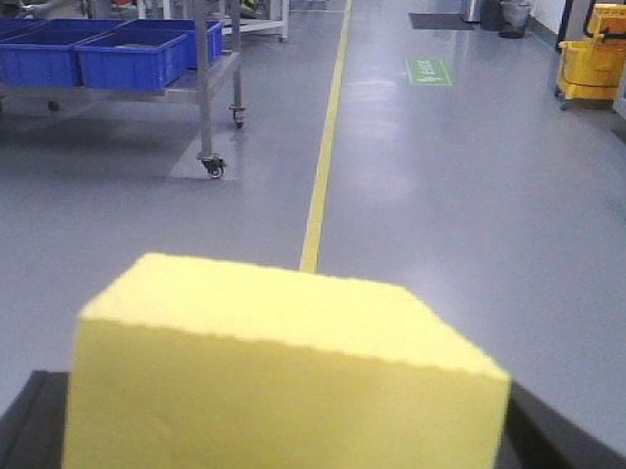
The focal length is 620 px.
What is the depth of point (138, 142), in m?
3.095
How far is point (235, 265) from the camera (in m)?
0.101
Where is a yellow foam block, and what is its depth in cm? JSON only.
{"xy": [264, 415], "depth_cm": 7.4}
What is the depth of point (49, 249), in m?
2.181
